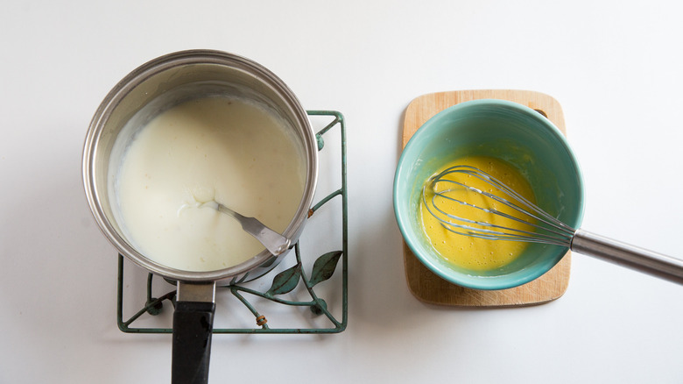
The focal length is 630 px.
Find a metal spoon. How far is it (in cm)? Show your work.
Pixel: (255, 229)
Edge pixels: (207, 202), (286, 249)
Span in pixels = √((286 − 207)² + (249 − 202)²) = 92 px
Real span ≈ 7.0 cm
Distance = focal length × real span ÷ span in pixels = 630 × 7.0 ÷ 92 = 47.9 cm
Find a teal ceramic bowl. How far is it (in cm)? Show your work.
Pixel: (502, 144)
Edge pixels: (397, 172), (582, 188)
Span in pixels = √((582 − 397)² + (188 − 172)²) = 186 px
Real span ≈ 15.3 cm
Distance = focal length × real span ÷ span in pixels = 630 × 15.3 ÷ 186 = 51.8 cm
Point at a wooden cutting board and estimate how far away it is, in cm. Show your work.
Pixel: (464, 295)
Edge pixels: (475, 91), (487, 305)
Span in pixels = √((487 − 475)² + (305 − 91)²) = 214 px
Real span ≈ 18.9 cm
Distance = focal length × real span ÷ span in pixels = 630 × 18.9 ÷ 214 = 55.6 cm
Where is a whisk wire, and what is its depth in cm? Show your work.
Pixel: (490, 229)
Edge pixels: (424, 187), (571, 238)
Span in pixels = √((571 − 424)² + (238 − 187)²) = 156 px
Real span ≈ 13.1 cm
Distance = focal length × real span ÷ span in pixels = 630 × 13.1 ÷ 156 = 52.9 cm
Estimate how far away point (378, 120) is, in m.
0.584
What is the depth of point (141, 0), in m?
0.600
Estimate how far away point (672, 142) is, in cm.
58.8
